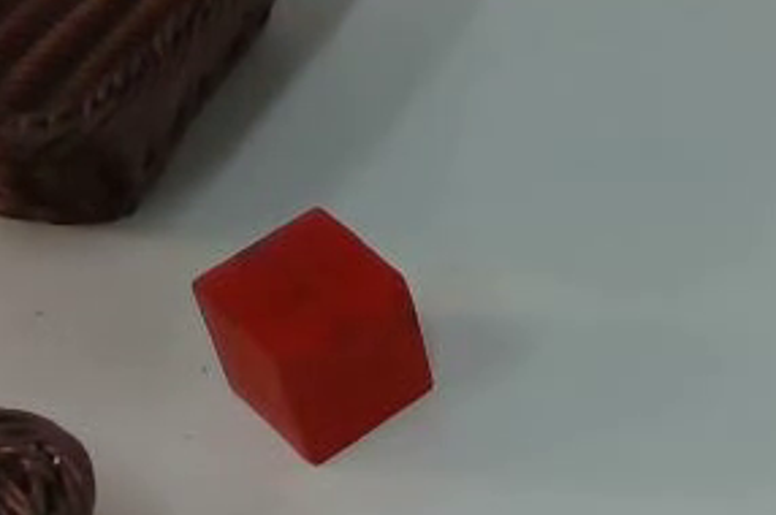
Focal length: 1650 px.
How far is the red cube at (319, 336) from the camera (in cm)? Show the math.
Real size: about 6.6 cm
Opposite edges: (262, 239), (372, 426)
Apparent size = sqrt((372 - 262)^2 + (426 - 239)^2) = 217 px
Distance from the camera = focal length * real size / apparent size = 1650 * 6.6 / 217 = 50.2 cm
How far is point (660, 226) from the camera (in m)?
0.57
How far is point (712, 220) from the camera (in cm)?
56.8
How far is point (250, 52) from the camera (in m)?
0.65
